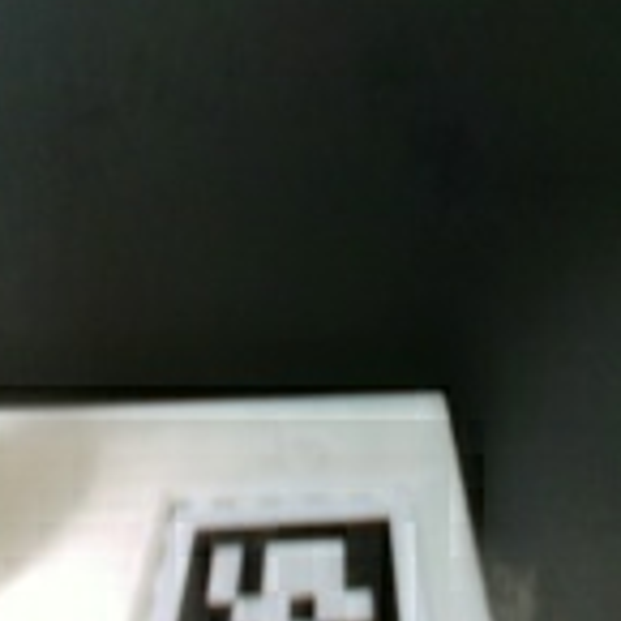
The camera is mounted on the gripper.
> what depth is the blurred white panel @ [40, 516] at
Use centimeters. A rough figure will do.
7 cm
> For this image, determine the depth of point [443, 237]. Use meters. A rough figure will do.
0.09 m
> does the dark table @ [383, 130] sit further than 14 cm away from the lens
No
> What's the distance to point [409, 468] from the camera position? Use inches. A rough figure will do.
3 in
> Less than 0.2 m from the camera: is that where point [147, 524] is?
Yes
